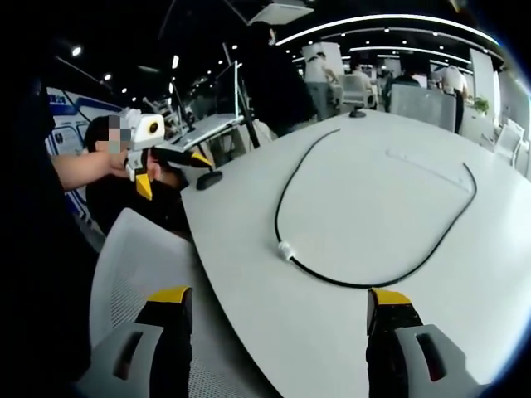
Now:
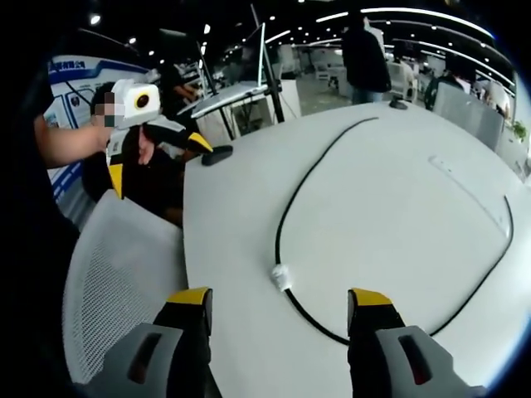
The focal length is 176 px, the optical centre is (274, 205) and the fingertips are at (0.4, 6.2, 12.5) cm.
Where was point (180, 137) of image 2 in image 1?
[183, 157]
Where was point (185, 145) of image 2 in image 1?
[189, 162]
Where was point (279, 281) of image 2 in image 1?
[284, 253]
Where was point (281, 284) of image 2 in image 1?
[286, 255]
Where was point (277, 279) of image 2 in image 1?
[282, 252]
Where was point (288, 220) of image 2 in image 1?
[280, 214]
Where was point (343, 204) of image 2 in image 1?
[321, 195]
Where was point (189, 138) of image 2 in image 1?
[192, 156]
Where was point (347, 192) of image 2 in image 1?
[322, 187]
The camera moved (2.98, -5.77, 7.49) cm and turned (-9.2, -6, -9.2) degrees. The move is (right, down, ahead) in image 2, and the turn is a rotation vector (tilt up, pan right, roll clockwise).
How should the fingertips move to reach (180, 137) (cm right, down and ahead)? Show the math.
Same point in image 1: (183, 157)
Lens distortion: too large to triangulate
Estimated depth ≈ 23.9 cm
Right of the camera ≈ -15.1 cm
Down from the camera ≈ -11.1 cm
From the fingertips = (right, down, depth) - fingertips = (-15.1, -11.1, 23.9) - (0.4, 6.2, 12.5) = (-15.5, -17.3, 11.4) cm
Between the fingers? no
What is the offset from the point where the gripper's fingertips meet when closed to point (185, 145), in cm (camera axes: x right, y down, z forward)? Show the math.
Same point in image 1: (189, 162)
Lens distortion: too large to triangulate
Estimated depth ≈ 24.7 cm
Right of the camera ≈ -14.4 cm
Down from the camera ≈ -9.8 cm
From the fingertips = (right, down, depth) - fingertips = (-14.4, -9.8, 24.7) - (0.4, 6.2, 12.5) = (-14.8, -16.0, 12.2) cm
Between the fingers? no
